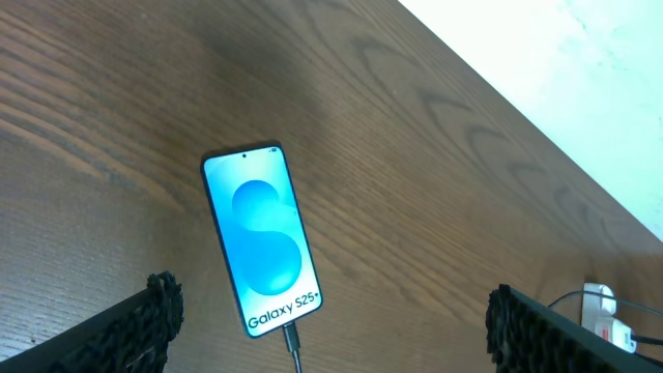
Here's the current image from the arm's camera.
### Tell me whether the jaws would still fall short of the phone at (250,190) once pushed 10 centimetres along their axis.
yes

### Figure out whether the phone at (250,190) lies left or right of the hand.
left

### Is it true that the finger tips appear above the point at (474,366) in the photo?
yes

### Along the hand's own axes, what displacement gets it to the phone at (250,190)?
7.3 centimetres to the left; 5.9 centimetres down; 19.0 centimetres forward

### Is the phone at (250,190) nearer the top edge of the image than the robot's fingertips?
yes

